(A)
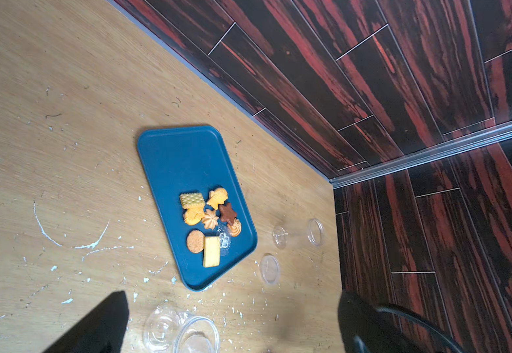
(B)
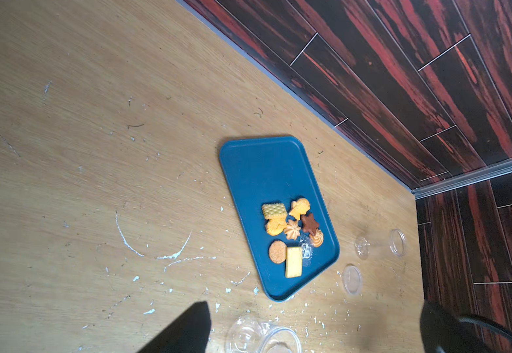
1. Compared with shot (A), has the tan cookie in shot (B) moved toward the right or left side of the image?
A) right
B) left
A
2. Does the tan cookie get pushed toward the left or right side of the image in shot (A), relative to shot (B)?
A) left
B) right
A
